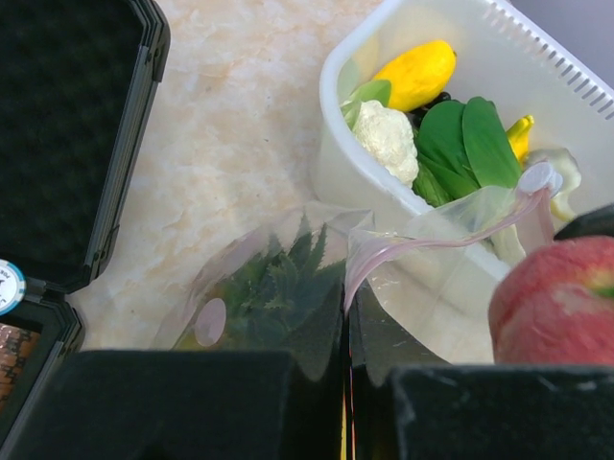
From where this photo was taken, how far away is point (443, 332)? about 43.4 centimetres
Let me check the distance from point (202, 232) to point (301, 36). about 28.8 centimetres
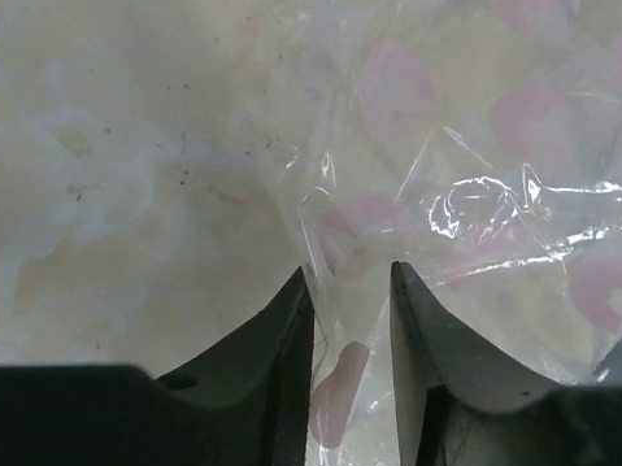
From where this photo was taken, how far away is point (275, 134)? about 16.2 centimetres
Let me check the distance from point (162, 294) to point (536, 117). about 14.0 centimetres
